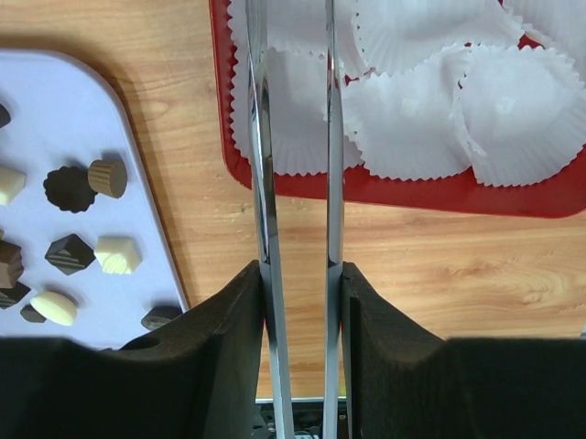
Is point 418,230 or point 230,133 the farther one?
point 418,230

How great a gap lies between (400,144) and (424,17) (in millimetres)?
65

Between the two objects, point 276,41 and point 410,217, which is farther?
point 410,217

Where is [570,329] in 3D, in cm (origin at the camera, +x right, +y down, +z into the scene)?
(24.8, 9.8, 33.3)

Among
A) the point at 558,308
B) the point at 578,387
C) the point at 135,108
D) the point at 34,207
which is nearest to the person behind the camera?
the point at 578,387

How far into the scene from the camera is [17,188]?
275 millimetres

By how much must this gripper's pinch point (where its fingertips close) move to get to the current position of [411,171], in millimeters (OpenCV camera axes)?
(61, -45, 62)

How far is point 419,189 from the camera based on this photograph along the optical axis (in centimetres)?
20.3

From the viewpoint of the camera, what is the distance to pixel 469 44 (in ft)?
0.558

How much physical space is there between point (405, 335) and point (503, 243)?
0.783 feet

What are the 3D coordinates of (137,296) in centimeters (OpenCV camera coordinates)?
(-13.5, 6.8, 35.5)

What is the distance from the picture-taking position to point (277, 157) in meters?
0.212

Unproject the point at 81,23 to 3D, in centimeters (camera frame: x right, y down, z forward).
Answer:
(-10.9, -10.2, 20.9)

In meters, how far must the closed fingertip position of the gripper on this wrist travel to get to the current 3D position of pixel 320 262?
0.162

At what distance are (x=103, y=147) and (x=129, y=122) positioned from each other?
26mm

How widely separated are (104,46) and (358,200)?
15.9 centimetres

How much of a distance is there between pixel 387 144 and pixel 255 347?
0.486ft

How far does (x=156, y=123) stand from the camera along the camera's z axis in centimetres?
24.3

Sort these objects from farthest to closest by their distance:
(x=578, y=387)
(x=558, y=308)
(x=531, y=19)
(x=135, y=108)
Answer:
(x=558, y=308) → (x=135, y=108) → (x=531, y=19) → (x=578, y=387)

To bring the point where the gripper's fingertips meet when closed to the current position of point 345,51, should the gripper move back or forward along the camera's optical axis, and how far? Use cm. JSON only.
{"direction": "forward", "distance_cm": 2.9}

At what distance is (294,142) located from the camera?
0.723 feet

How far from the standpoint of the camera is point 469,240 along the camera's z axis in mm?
278

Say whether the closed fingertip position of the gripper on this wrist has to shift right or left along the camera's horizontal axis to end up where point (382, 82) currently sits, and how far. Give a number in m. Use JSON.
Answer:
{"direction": "right", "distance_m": 0.044}

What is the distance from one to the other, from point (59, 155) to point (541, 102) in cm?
29.1

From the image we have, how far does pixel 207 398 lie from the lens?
0.204 feet

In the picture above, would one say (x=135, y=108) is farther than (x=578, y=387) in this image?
Yes

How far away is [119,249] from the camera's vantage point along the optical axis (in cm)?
30.0
